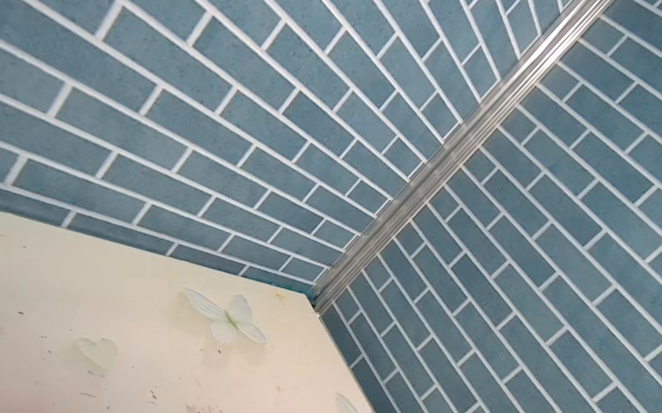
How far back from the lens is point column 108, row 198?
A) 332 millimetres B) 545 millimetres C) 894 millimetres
B
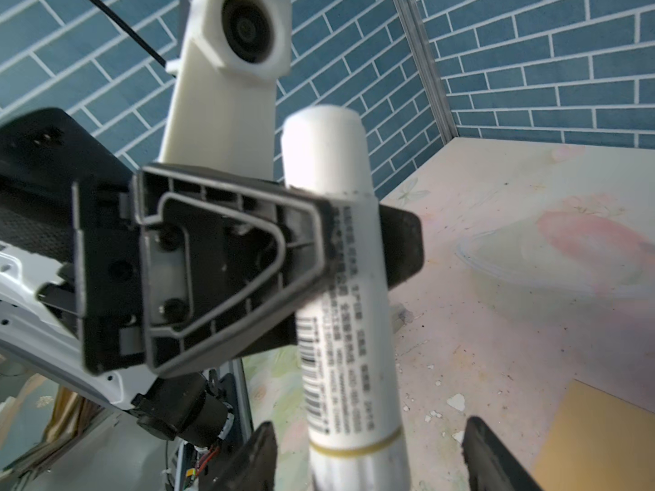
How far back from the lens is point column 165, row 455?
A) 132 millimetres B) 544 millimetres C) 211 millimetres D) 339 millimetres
B
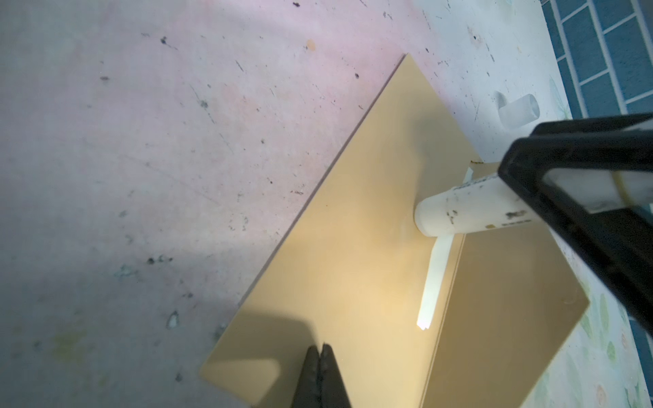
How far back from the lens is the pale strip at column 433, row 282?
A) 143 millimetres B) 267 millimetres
A
